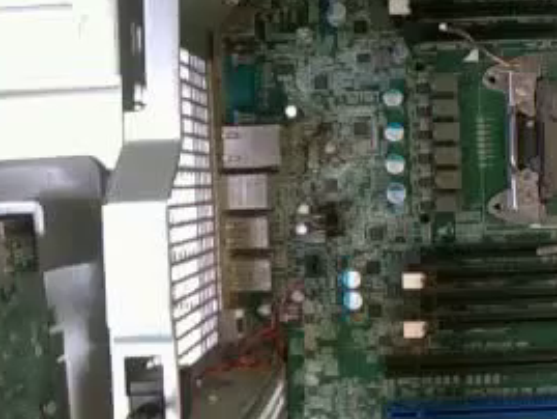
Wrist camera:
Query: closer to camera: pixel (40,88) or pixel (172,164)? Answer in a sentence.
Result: Pixel (172,164) is closer to the camera.
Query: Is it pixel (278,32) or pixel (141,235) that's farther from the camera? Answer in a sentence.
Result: Pixel (278,32) is the farther one.
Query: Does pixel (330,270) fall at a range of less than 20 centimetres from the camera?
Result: Nope
